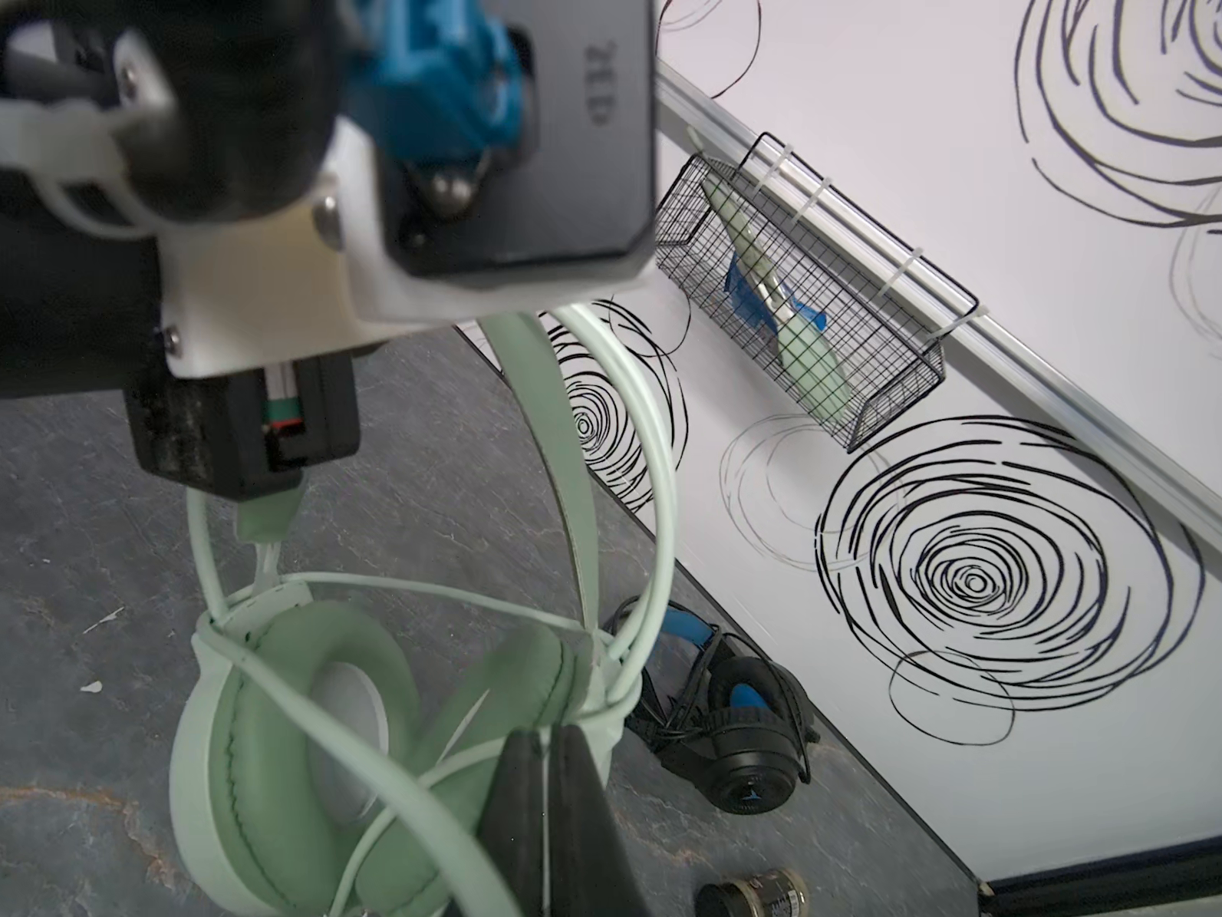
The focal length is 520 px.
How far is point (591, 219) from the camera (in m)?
0.06
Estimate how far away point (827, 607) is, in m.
0.67
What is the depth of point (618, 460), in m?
0.78
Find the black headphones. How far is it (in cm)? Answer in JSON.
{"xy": [733, 743], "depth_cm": 46.5}
